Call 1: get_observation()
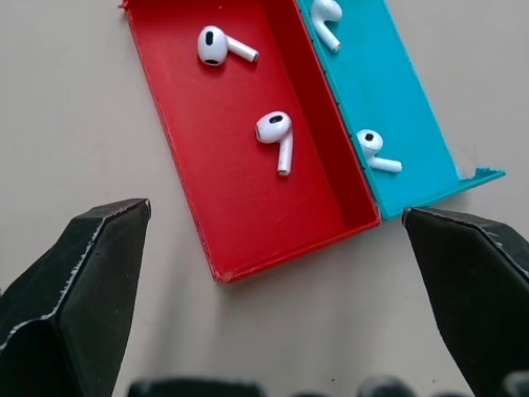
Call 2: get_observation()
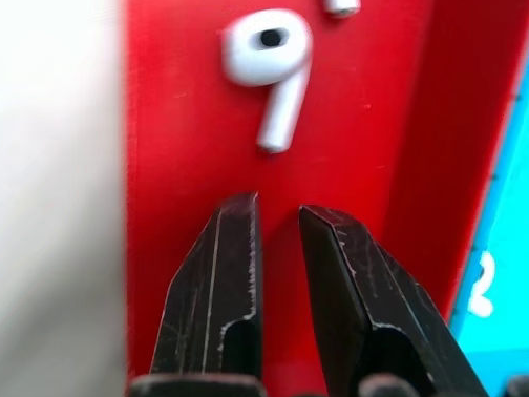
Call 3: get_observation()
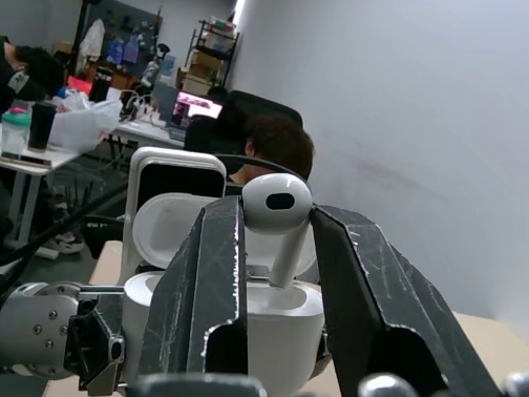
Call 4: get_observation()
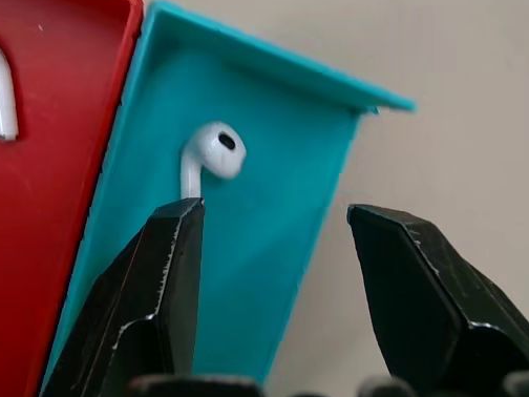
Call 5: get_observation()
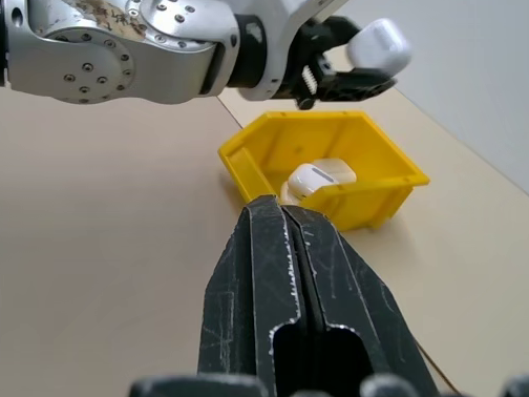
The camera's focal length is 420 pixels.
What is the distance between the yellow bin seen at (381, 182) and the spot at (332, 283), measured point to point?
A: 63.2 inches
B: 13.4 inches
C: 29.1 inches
B
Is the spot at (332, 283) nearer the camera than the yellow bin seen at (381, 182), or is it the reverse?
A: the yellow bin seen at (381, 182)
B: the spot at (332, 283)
B
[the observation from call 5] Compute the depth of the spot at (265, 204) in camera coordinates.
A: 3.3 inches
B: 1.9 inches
A
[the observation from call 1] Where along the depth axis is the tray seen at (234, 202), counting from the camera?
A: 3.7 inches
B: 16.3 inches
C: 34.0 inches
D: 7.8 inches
D
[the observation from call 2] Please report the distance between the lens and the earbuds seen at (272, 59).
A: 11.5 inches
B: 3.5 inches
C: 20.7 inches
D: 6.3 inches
B
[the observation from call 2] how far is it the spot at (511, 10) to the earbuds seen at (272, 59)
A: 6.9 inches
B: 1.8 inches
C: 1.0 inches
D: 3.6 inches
B
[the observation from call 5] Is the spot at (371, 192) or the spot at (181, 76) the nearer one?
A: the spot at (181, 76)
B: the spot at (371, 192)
A
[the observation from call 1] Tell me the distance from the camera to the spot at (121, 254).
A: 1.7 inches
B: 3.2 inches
B
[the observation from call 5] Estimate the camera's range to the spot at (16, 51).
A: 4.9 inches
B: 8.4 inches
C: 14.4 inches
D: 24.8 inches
B
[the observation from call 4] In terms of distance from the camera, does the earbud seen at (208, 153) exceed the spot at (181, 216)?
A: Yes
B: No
A
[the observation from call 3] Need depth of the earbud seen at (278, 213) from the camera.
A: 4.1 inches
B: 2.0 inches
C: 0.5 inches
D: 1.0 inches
A
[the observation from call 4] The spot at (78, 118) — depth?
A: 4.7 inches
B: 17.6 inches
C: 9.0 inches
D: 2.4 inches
A
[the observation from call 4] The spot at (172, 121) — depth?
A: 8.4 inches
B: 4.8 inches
B
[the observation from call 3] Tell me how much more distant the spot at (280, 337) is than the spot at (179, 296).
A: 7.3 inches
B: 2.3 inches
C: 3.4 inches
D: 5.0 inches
B
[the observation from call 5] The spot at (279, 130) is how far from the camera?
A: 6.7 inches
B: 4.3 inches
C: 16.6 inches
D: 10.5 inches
C
